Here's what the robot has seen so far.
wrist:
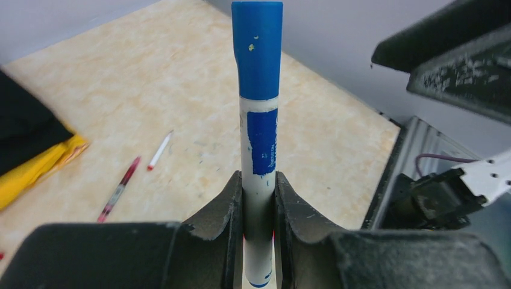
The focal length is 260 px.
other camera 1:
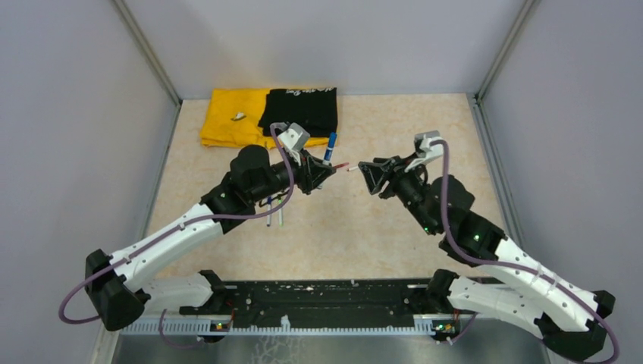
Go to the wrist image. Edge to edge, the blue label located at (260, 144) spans 1.0 cm.
